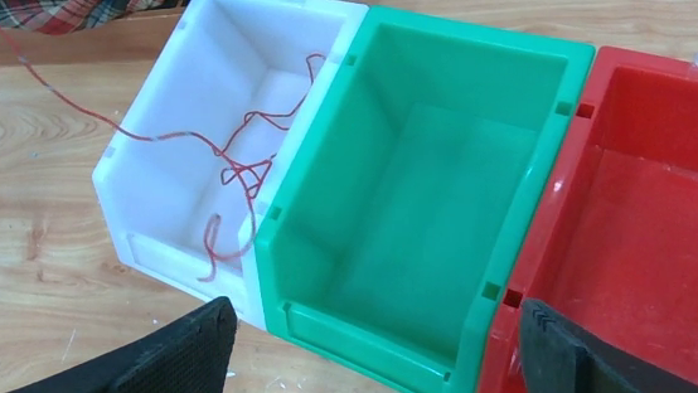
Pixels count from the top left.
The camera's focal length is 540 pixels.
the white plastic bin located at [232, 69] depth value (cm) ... 36.6
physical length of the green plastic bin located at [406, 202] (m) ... 0.182
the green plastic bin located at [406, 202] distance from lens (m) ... 0.333
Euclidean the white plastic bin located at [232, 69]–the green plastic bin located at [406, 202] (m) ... 0.153
